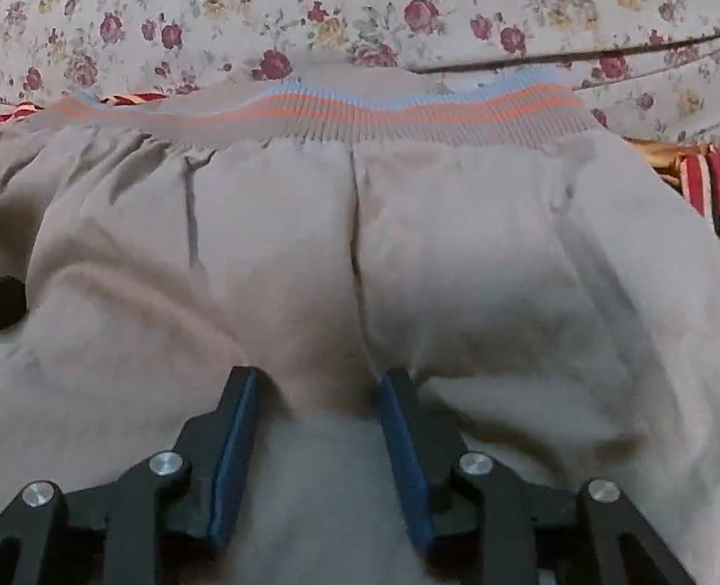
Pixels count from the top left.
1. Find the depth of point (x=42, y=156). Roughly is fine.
Seen from the camera, point (x=42, y=156) lies at a depth of 16 centimeters.
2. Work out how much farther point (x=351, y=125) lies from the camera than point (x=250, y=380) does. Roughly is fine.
How much farther point (x=351, y=125) is than point (x=250, y=380) from the camera: 7 centimeters.
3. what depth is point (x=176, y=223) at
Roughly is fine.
Point (x=176, y=223) is at a depth of 13 centimeters.
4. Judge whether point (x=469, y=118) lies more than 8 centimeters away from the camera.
yes
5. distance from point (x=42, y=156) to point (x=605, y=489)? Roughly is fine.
The straight-line distance between point (x=42, y=156) and point (x=605, y=489) is 24 centimeters.
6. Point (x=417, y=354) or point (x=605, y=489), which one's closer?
Of point (x=605, y=489) and point (x=417, y=354), the lower depth value goes to point (x=605, y=489).
